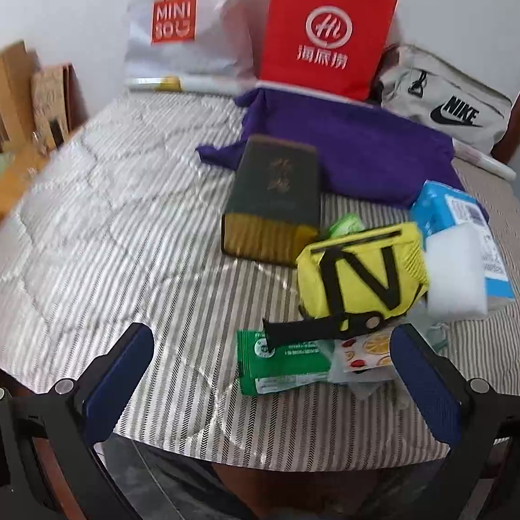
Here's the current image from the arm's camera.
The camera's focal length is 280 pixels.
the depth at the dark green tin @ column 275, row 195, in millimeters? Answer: 233 mm
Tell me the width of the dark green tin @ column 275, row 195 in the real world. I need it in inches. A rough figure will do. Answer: 3 in
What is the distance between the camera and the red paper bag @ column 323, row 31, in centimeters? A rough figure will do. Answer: 41 cm
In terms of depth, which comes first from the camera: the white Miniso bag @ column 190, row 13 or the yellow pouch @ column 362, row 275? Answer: the yellow pouch
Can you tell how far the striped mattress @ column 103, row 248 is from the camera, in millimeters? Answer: 248 mm
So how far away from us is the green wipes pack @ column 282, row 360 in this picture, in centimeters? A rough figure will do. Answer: 21 cm
